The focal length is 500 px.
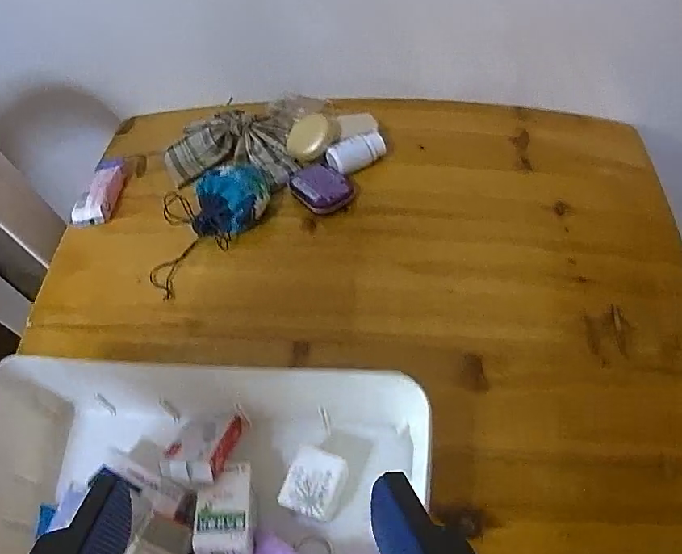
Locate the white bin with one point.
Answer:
[412, 423]

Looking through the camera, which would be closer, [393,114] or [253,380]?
[253,380]

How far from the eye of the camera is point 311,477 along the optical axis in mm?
298

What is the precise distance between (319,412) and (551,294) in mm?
215

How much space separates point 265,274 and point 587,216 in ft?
1.018

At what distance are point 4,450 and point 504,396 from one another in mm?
387

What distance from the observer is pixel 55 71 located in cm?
62.2

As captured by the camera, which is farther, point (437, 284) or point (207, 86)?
point (207, 86)

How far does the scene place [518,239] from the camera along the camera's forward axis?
410mm

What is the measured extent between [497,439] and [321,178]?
260 millimetres

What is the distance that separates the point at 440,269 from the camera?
0.390 m

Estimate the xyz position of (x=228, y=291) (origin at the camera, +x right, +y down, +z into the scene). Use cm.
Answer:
(-9.8, 1.2, 42.5)

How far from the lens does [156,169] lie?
53.4cm

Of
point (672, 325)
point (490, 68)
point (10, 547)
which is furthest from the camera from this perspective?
point (490, 68)

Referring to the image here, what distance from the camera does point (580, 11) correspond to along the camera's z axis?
16.93 inches

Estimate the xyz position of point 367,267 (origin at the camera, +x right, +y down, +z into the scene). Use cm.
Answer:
(2.1, -0.7, 39.3)

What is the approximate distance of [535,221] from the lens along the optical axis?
42.2cm

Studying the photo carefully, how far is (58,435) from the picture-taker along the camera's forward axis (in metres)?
0.351
